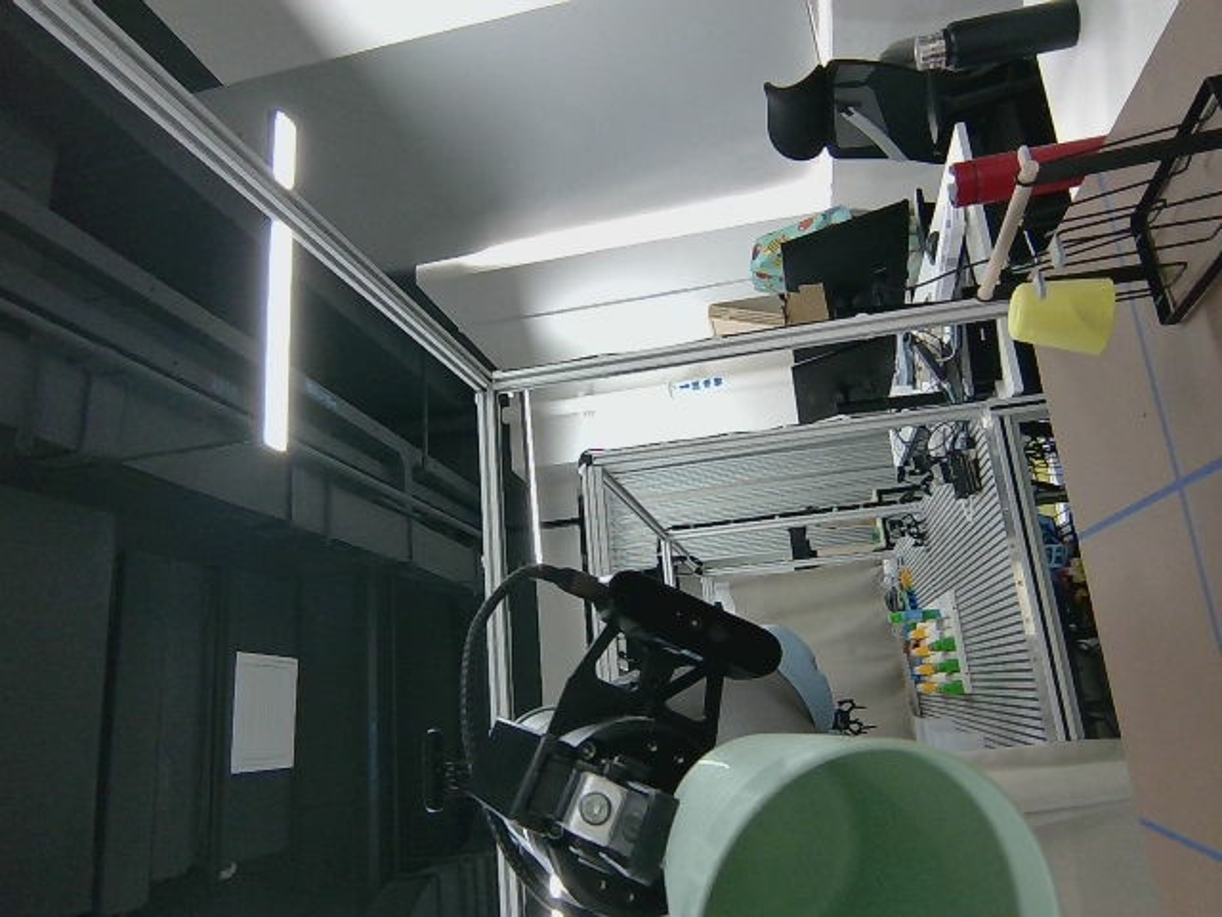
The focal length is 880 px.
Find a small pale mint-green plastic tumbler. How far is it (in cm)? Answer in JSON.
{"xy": [875, 849], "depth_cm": 28.3}
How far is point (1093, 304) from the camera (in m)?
0.847
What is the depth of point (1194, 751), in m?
1.006
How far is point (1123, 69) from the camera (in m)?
1.170
